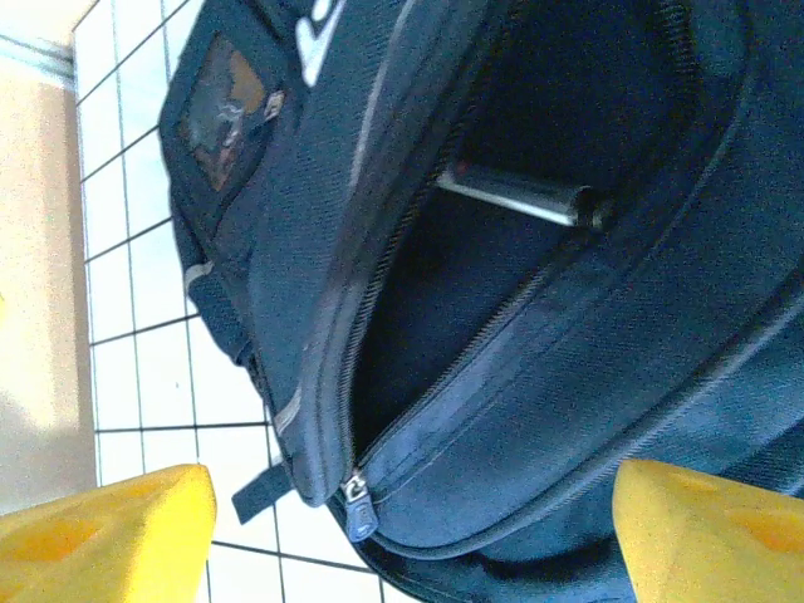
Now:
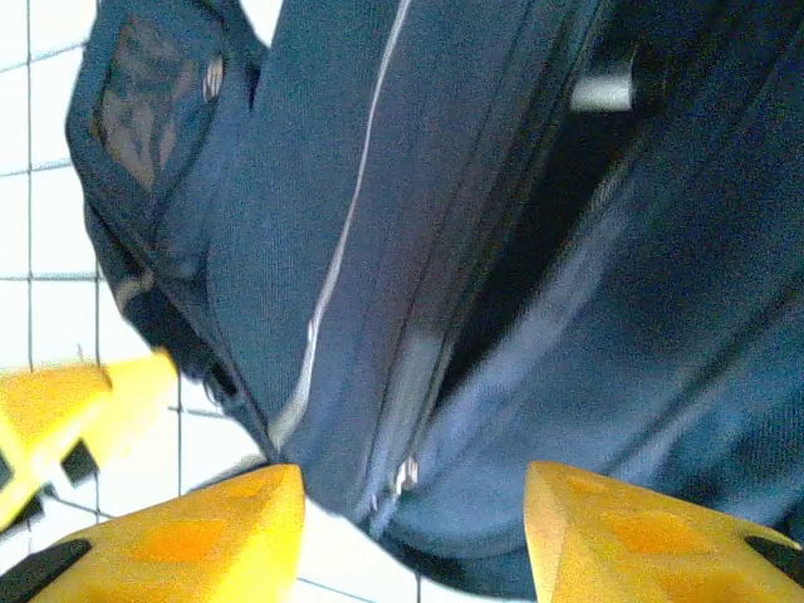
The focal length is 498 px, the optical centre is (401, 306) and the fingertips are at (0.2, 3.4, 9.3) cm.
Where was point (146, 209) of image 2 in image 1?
[212, 206]
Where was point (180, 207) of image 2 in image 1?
[237, 210]
